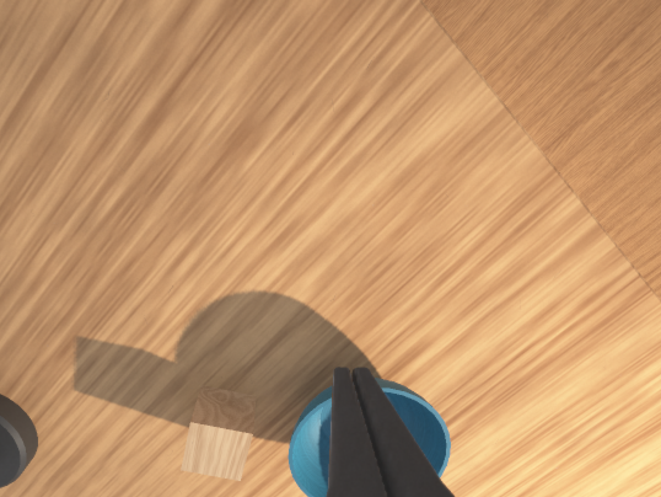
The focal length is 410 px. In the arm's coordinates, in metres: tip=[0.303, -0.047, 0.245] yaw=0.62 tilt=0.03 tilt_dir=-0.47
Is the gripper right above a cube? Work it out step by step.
Cube: pixel (220, 433)
Going straight down, the gripper lands at: (311, 248)
Error right in the image ≈ -0.060 m
Error up in the image ≈ -0.120 m
Image right, in the arm's axes = (cos(yaw), sin(yaw)) = (cos(0.62), sin(0.62)) = (0.814, 0.581)
Image up, in the arm's axes = (-sin(yaw), cos(yaw)) = (-0.581, 0.814)
Move = error right × image right + error up × image up = -0.060 × (0.814, 0.581) + (-0.120) × (-0.581, 0.814) = (0.021, -0.133) m
New position = tip + move = (0.303, -0.047) + (0.021, -0.133) = (0.324, -0.180) m
Length of the move = √(0.021² + (-0.133)²) = 0.135 m
Lined up (within 0.02 m)? 0.135 ≥ 0.02, so no
